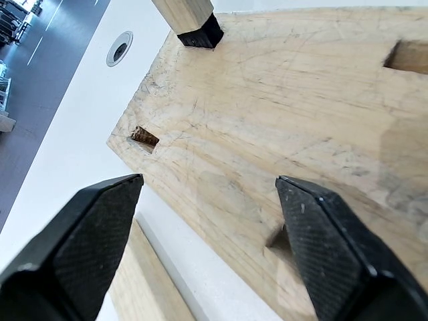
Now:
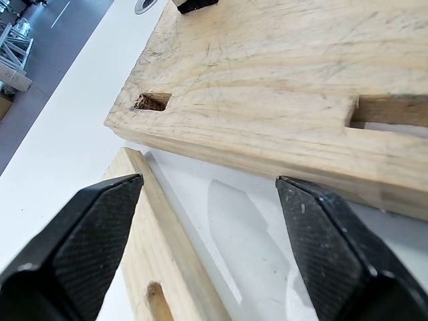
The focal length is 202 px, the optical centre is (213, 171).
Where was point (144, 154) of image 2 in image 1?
hidden
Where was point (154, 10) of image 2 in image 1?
[125, 63]
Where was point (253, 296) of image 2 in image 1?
out of view
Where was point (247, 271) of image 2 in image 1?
out of view
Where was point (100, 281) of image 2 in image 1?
on the gripper
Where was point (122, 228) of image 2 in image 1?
on the gripper
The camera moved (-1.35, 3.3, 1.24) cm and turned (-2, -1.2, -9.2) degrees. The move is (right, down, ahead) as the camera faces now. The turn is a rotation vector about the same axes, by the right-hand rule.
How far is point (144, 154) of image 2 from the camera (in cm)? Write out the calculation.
Match in image 1: hidden, so can't triangulate
Depth ≈ 17.0 cm
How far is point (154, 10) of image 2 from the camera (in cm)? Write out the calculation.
Match in image 1: (125, 63)
Lens distortion: small
With the camera's turn undone = (125, 63) rotated by (2, 1.2, 9.2) degrees = (147, 42)
Parallax in y = 42 − 10 = 32 px
Pixels from centre = 42 − 171 = -129 px
Depth = (focal length × move down − pixels from centre × move ahead) / parallax = (202 × 3.3 − (-129) × 1.24) / 32 = (666.6 − (-159.96)) / 32 = 826.56 / 32 = 25.8 cm
